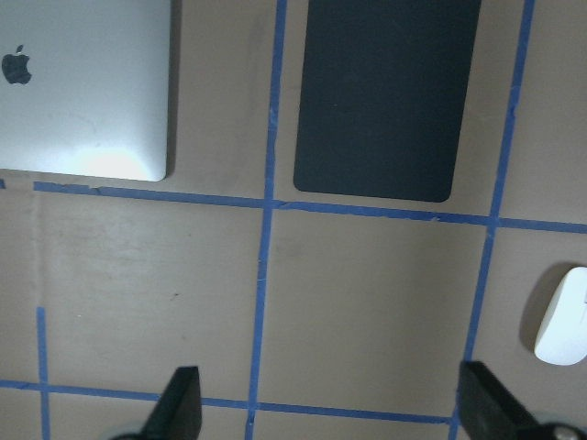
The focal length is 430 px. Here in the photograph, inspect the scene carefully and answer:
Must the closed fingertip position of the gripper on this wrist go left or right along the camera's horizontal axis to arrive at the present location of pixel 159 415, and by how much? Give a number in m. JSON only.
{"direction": "left", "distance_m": 0.048}

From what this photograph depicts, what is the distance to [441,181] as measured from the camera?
44.3 cm

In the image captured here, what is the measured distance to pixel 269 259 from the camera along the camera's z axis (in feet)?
1.520

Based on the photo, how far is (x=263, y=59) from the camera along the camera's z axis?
1.381ft

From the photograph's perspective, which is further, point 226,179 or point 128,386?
point 128,386

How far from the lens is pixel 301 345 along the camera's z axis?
48.3 centimetres

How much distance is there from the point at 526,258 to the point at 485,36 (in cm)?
23.3

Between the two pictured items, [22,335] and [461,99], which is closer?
[461,99]

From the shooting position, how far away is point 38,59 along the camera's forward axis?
0.417 metres

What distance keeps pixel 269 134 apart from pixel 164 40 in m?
0.134

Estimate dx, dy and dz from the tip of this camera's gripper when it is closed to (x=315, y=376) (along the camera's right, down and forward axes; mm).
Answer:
(12, 122, 331)

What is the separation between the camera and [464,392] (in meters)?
0.141

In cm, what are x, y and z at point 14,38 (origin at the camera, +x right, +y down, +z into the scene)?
(-27.4, -17.8, 41.3)

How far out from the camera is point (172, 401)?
0.396 ft

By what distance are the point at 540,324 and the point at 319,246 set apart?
0.857 feet

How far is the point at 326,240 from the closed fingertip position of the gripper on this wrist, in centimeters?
30.1

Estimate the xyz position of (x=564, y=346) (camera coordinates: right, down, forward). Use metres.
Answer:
(0.290, 0.136, 0.458)

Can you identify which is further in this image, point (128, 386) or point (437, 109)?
point (128, 386)

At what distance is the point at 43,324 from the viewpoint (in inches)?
19.01

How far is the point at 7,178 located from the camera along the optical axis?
45.0cm

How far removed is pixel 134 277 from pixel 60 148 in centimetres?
15.4

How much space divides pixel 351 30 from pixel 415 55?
67 millimetres

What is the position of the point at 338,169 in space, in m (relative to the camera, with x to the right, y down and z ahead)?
(0.045, -0.053, 0.441)

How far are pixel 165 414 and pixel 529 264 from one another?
450 millimetres

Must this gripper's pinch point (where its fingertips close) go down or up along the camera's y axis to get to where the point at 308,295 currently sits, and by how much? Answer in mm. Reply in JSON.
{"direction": "down", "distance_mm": 26}
